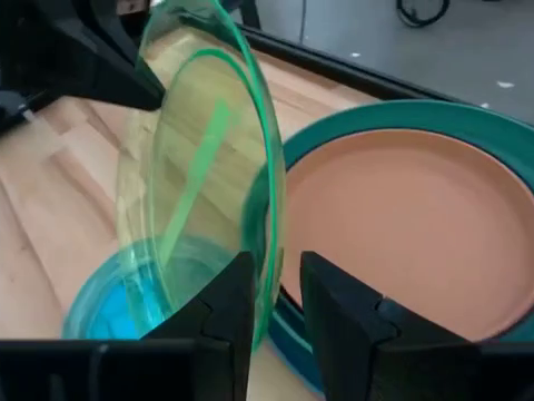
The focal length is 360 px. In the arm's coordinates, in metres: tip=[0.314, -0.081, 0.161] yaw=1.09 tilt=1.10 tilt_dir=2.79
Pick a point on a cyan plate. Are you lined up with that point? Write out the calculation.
Cyan plate: at (117, 306)
Where the gripper would land if it went straight down: (325, 395)
Gap right in the image ≈ -0.173 m
Gap up in the image ≈ 0.083 m
Image right, in the arm's axes = (cos(yaw), sin(yaw)) = (cos(1.09), sin(1.09)) = (0.462, 0.887)
Image up, in the arm's axes = (-sin(yaw), cos(yaw)) = (-0.887, 0.462)
Move = gap right × image right + gap up × image up = -0.173 × (0.462, 0.887) + 0.083 × (-0.887, 0.462) = (-0.154, -0.115) m
Goal = tip + move = (0.314, -0.081) + (-0.154, -0.115) = (0.160, -0.196) m
Distance to move = √((-0.154)² + (-0.115)²) = 0.192 m
Lined up (within 0.02 m)? 0.192 ≥ 0.02, so no
